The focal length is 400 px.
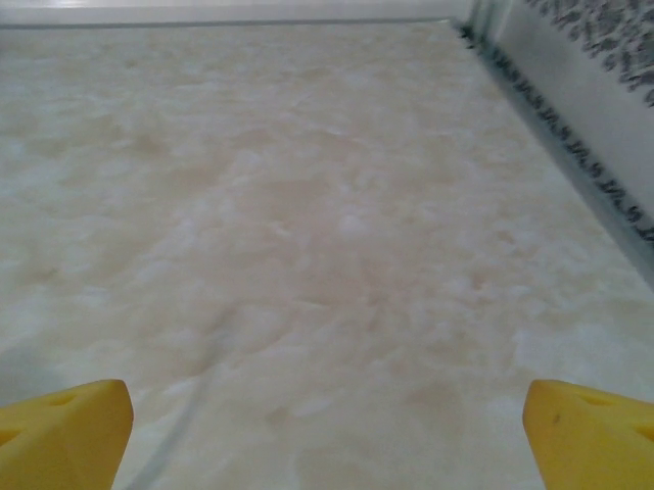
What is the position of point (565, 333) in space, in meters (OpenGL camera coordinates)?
(0.143, -0.050, -0.239)

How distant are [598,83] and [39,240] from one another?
49.0cm

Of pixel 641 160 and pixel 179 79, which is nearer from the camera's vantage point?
pixel 641 160

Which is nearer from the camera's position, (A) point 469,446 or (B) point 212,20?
(A) point 469,446

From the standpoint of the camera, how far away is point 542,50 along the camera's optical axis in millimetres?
452

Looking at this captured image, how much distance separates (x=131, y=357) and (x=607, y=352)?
0.270 metres

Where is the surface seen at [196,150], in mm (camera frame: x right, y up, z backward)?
(-106, 81, -326)

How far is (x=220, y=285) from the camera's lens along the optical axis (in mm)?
248

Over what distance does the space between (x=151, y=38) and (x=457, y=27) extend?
388 millimetres

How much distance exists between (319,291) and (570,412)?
0.587ft

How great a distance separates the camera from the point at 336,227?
0.282 m

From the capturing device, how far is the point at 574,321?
0.244 meters

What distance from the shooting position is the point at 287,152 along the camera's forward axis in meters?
0.331

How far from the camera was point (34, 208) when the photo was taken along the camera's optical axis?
0.912ft

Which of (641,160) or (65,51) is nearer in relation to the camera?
(641,160)

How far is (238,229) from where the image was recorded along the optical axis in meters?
0.277

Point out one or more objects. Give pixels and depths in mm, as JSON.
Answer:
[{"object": "metal side rail", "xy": [572, 133], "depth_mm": 417}]

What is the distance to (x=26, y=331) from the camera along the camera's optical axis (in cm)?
22.2
